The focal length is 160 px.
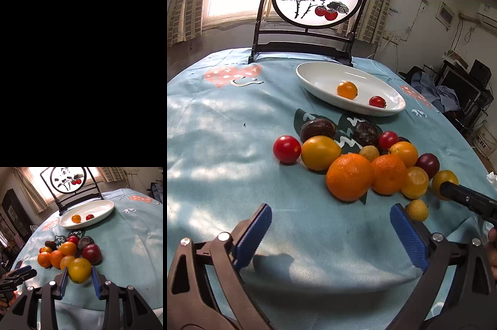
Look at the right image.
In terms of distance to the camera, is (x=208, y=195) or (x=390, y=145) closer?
(x=208, y=195)

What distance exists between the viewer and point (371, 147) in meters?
0.188

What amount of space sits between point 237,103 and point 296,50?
1.217 ft

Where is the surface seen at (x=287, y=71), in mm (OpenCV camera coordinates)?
(-113, -235, 332)

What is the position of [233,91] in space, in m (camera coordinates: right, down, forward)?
(-0.187, -0.138, 0.228)

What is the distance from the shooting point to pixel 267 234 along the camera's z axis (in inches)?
4.52

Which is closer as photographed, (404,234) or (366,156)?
(404,234)

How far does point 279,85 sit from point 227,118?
0.141m

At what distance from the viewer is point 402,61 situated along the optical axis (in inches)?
44.14

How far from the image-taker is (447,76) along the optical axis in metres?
1.062

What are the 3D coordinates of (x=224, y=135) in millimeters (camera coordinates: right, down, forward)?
(-140, -37, 165)

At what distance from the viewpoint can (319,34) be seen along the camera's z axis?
1.306 feet

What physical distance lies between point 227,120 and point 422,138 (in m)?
0.356

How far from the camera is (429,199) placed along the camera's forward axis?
0.184m

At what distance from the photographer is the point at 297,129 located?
20.8cm

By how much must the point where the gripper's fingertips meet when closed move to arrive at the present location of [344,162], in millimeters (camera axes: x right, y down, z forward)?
(12, -33, 3)

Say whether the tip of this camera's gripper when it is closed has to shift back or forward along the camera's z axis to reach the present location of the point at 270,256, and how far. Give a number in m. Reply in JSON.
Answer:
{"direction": "back", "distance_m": 0.030}

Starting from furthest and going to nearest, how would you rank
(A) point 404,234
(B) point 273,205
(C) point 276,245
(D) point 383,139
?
(D) point 383,139
(B) point 273,205
(C) point 276,245
(A) point 404,234

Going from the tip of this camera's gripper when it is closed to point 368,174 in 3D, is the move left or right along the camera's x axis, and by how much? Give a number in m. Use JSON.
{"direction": "right", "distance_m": 0.035}

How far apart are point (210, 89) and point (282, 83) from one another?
0.158 meters

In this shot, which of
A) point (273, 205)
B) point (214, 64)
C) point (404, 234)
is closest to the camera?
point (404, 234)

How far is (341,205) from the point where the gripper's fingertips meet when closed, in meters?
0.023

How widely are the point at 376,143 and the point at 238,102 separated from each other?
23.1 centimetres

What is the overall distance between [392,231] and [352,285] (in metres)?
0.072

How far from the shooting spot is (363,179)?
0.446 feet

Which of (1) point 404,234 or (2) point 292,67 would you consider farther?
(2) point 292,67

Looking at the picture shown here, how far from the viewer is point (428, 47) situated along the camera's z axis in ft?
3.247
